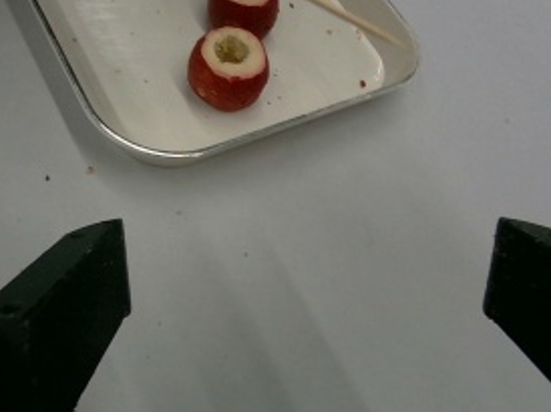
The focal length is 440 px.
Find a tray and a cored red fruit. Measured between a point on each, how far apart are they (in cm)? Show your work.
Tray: at (123, 17), depth ≈ 17.9 cm
Cored red fruit: at (228, 63), depth ≈ 16.4 cm
Offset in the image plane ≈ 5.1 cm
Depth offset = 17.9 − 16.4 = 1.5 cm
Straight-line distance = √(offset in the image plane² + depth offset²) = √(5.1² + 1.5²) = 5.3 cm
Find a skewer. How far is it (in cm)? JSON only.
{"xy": [379, 31], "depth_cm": 21.2}
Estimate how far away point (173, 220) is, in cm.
15.1
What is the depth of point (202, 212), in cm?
15.5
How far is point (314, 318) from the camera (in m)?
0.15
